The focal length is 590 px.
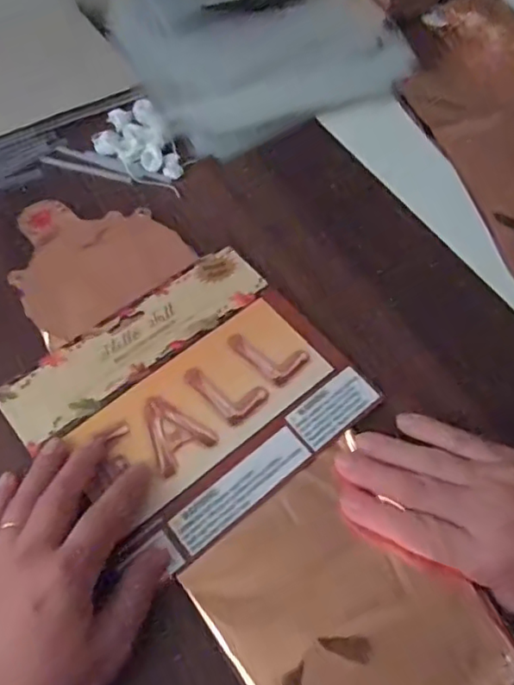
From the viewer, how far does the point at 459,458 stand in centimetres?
33.6

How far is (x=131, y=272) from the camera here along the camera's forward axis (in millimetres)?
424

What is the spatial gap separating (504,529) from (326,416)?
4.55 inches

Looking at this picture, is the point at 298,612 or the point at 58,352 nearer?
the point at 298,612

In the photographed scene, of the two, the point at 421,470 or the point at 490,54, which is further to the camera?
the point at 490,54

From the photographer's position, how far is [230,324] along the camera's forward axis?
401mm

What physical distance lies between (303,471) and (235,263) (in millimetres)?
158

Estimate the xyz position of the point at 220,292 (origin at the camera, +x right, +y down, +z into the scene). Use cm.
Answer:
(-2.6, -3.5, 41.6)

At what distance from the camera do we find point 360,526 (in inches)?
13.29

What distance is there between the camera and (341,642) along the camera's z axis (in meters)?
0.32

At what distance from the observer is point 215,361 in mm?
388

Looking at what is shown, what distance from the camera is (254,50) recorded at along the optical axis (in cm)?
54.8

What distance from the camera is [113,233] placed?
0.44 meters

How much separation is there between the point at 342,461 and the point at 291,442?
33 mm

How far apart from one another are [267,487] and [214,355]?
9.3cm

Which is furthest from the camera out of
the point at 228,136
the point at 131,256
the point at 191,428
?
the point at 228,136

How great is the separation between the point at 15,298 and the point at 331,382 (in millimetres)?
228

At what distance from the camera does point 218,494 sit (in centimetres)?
34.8

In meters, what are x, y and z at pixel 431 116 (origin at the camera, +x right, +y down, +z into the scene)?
(0.157, -0.203, 0.525)

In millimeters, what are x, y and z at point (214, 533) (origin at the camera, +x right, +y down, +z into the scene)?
(-24, 108, 338)

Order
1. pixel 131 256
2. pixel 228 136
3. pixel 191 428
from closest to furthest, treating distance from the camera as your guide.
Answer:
1. pixel 191 428
2. pixel 131 256
3. pixel 228 136

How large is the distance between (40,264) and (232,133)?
199 millimetres

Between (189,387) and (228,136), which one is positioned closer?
(189,387)
